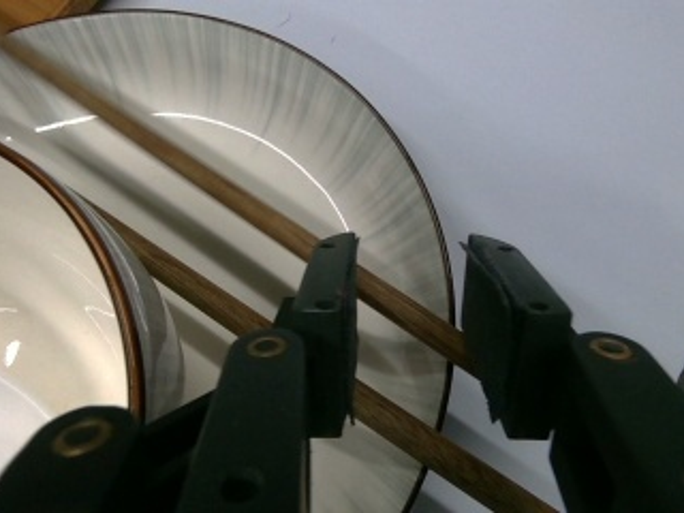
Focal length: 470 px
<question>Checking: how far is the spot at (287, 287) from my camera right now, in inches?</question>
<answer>Around 5.6 in.</answer>
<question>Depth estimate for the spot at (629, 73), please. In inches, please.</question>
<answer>Around 6.5 in.</answer>
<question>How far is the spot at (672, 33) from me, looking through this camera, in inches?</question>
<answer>Around 6.6 in.</answer>
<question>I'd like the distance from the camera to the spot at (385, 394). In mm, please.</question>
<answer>Around 125 mm.</answer>
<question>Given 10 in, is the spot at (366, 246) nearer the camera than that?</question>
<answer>Yes.</answer>
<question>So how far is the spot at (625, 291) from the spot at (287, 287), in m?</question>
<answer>Around 0.109 m.</answer>
